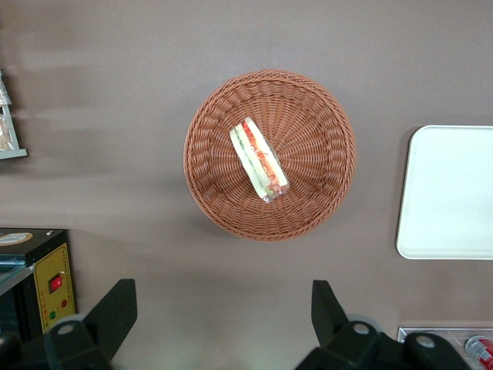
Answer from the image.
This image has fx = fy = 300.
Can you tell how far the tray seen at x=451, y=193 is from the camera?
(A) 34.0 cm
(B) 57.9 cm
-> (B) 57.9 cm
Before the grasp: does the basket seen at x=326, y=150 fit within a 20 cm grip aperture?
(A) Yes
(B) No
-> (B) No
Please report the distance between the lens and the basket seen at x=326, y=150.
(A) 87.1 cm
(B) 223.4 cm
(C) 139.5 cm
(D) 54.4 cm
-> (D) 54.4 cm
